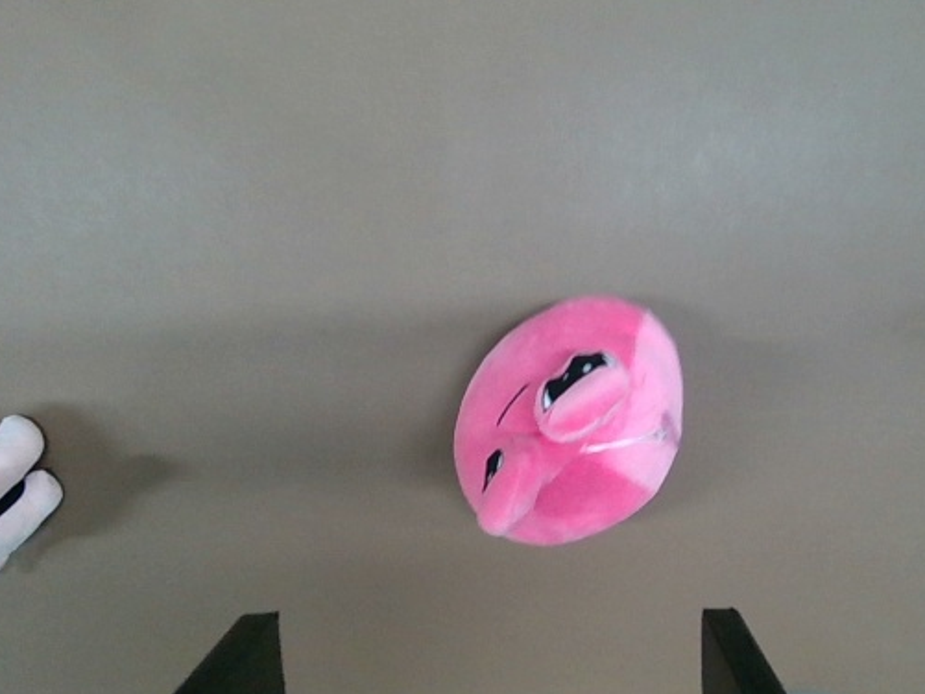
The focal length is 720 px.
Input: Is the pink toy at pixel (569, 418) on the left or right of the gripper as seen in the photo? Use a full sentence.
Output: Relative to the end effector, the pink toy at pixel (569, 418) falls on the right.
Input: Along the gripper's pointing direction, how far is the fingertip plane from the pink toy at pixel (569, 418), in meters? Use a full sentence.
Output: Looking down the gripper's axis, the fingertips are behind the pink toy at pixel (569, 418) by 0.248 meters.
